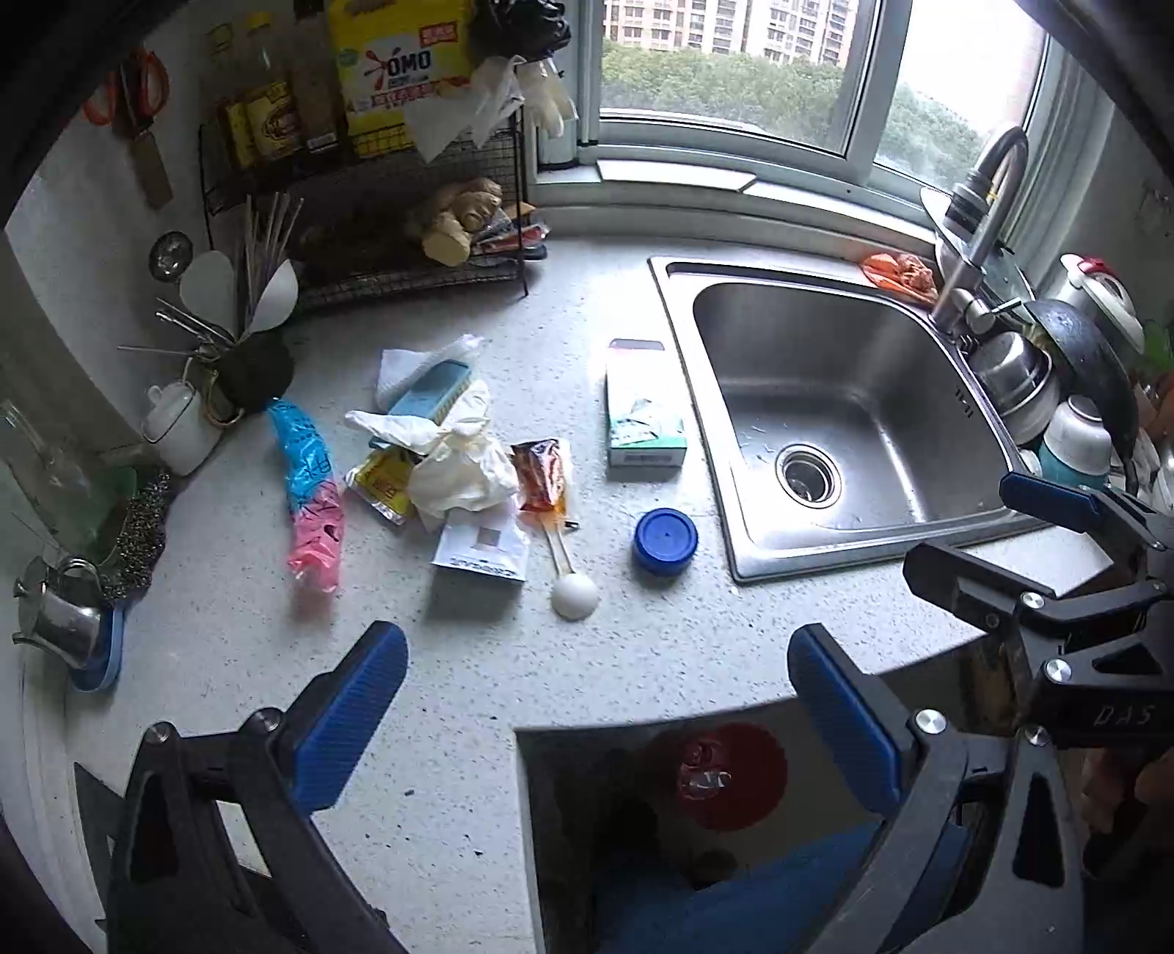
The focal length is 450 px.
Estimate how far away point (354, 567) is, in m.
0.29
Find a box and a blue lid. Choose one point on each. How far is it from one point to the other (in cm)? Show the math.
Box: pixel (646, 425), depth: about 32.4 cm
Blue lid: pixel (666, 534), depth: about 28.8 cm
Offset in the image plane: about 7.6 cm
Depth offset = 32.4 - 28.8 = 3.6 cm
Distance = sqrt(offset in the image plane^2 + depth offset^2) = sqrt(7.6^2 + 3.6^2) = 8.4 cm
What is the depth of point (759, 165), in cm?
49.6
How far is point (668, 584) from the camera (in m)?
0.29
